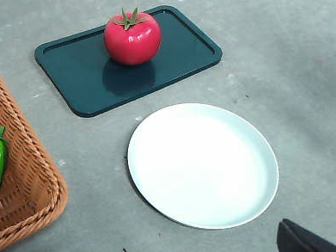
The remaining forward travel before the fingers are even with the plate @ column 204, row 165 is 34.6 centimeters.
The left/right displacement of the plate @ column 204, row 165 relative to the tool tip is 8.6 centimeters to the right.
